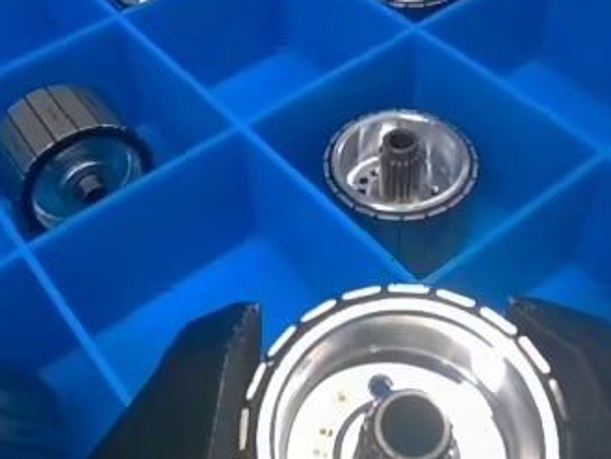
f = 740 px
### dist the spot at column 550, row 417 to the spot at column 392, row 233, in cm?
About 8.1 centimeters.

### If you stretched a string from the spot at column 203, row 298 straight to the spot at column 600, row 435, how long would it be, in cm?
About 10.9 centimeters.

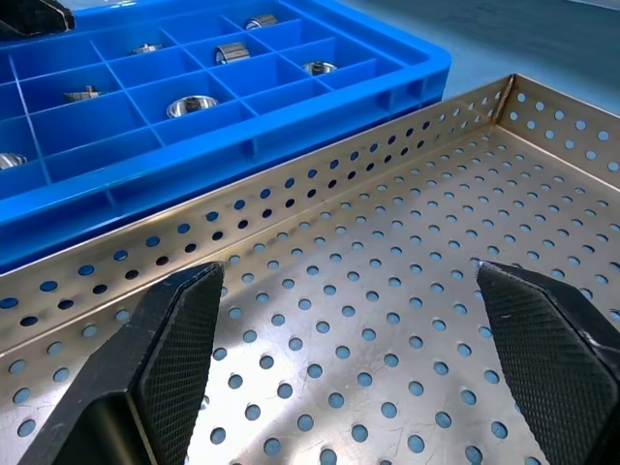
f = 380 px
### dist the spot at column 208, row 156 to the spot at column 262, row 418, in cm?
About 11.6 centimeters.

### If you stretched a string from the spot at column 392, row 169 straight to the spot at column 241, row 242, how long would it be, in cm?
About 11.3 centimeters.

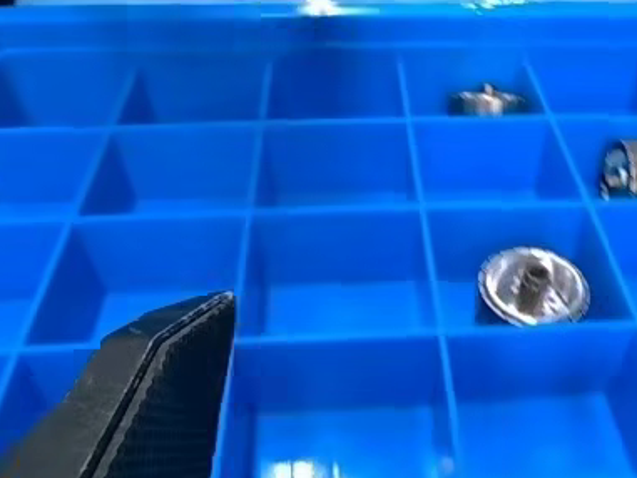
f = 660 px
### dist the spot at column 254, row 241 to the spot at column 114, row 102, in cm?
About 12.1 centimeters.

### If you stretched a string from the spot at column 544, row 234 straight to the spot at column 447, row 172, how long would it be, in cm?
About 5.4 centimeters.

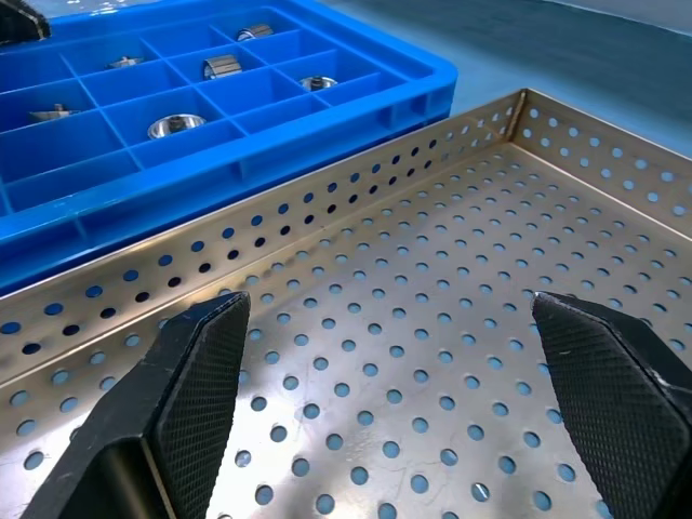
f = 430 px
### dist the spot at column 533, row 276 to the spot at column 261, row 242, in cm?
About 13.9 centimeters.

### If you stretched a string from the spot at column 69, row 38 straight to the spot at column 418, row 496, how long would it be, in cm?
About 36.5 centimeters.

